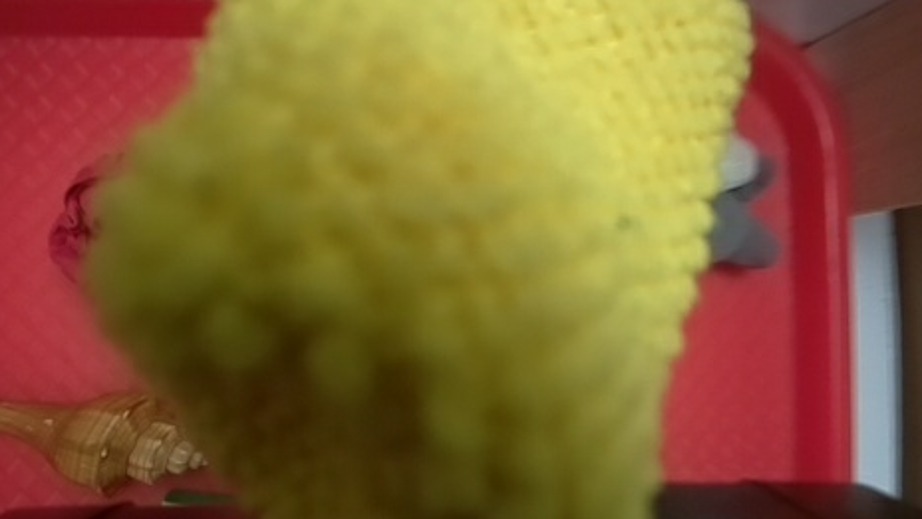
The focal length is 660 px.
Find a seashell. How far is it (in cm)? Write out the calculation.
Location: (118, 436)
Opposite edges: (77, 406), (80, 484)
Span in the image = √((80 − 77)² + (484 − 406)²) = 78 px
Actual span ≈ 2.3 cm
Depth = focal length × actual span / span in the image = 660 × 2.3 / 78 = 19.5 cm
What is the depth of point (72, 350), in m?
0.219
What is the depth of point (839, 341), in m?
0.256
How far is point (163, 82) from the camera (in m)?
0.226
